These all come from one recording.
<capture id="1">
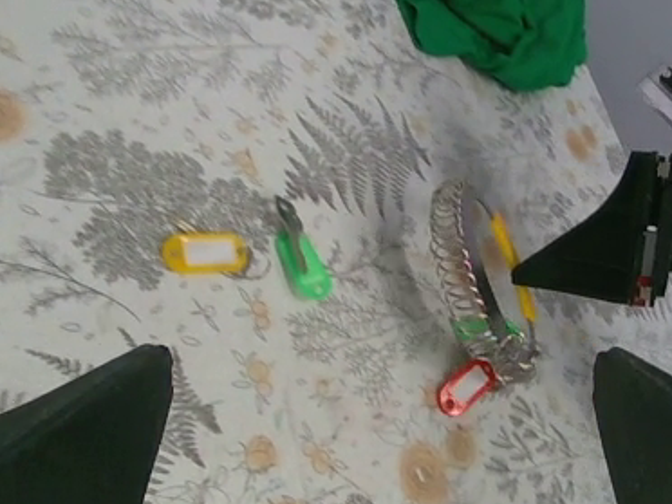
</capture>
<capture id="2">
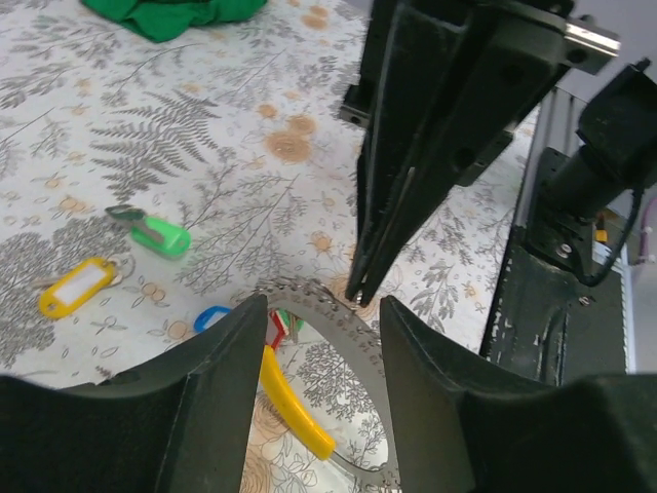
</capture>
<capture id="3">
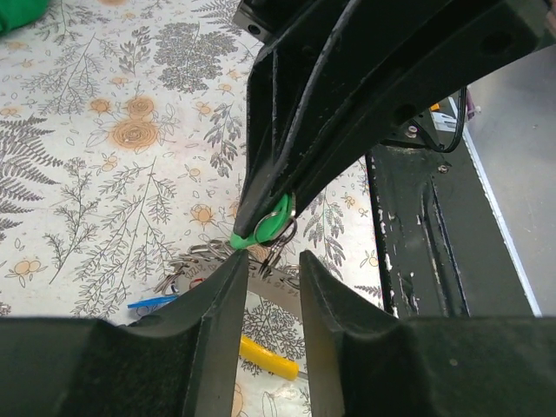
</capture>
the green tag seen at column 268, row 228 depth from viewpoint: 5.4 inches.
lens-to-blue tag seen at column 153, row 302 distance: 9.3 inches.
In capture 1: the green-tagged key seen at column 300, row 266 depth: 16.4 inches.
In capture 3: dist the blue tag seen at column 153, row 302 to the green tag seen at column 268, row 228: 5.6 inches.
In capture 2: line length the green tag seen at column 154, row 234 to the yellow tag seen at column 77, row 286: 2.3 inches.
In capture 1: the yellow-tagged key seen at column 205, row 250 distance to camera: 15.2 inches.
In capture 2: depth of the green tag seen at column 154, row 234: 11.2 inches.
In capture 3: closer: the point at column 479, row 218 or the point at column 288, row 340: The point at column 288, row 340.
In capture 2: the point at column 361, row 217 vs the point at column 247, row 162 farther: The point at column 247, row 162.
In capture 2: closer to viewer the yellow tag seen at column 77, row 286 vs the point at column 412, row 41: The point at column 412, row 41.
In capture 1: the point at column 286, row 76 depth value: 19.2 inches.
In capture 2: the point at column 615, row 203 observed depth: 19.1 inches.
